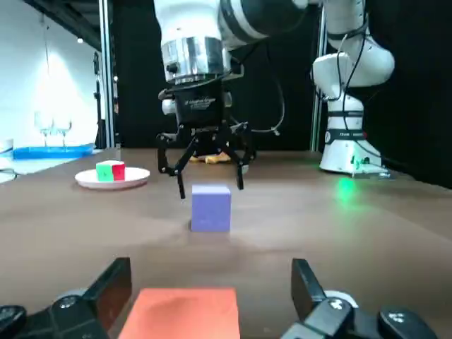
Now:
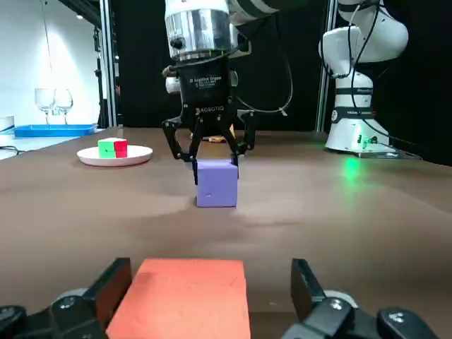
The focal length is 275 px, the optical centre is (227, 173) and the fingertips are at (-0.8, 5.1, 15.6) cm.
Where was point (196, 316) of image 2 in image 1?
out of view
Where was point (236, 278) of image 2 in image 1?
[228, 306]
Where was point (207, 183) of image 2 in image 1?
[201, 206]
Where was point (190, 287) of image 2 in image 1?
[184, 313]
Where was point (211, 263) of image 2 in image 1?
[204, 292]
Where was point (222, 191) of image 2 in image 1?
[216, 215]
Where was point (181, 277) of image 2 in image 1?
[176, 304]
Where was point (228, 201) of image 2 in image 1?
[222, 225]
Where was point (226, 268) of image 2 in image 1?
[218, 296]
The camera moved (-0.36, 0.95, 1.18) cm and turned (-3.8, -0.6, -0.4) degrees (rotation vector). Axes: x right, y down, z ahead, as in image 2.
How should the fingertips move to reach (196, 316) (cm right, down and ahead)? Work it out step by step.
Match in image 1: out of view, so can't triangulate
Depth ≈ 12.3 cm
Right of the camera = (x - centre x) * depth / focal length = (196 - 227) * 12.3 / 275 = -1.4 cm
Down from the camera = (y - centre y) * depth / focal length = (316 - 173) * 12.3 / 275 = 6.4 cm
From the fingertips = (right, down, depth) - fingertips = (-1.4, 6.4, 12.3) - (-0.8, 5.1, 15.6) = (-0.6, 1.3, -3.3) cm
Is that point where the fingertips would close? maybe
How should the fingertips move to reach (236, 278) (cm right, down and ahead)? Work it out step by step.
Match in image 1: (228, 306)
Lens distortion: small
Corrected for the turn = (228, 306) rotated by (3.8, 0.6, 0.4) degrees = (230, 284)
Disparity in x = 230 - 236 = -6 px, too small to triangulate
Depth ≈ 14.9 cm
Right of the camera = (x - centre x) * depth / focal length = (236 - 227) * 14.9 / 275 = 0.5 cm
Down from the camera = (y - centre y) * depth / focal length = (278 - 173) * 14.9 / 275 = 5.7 cm
From the fingertips = (right, down, depth) - fingertips = (0.5, 5.7, 14.9) - (-0.8, 5.1, 15.6) = (1.3, 0.6, -0.7) cm
Is that point where the fingertips would close? yes
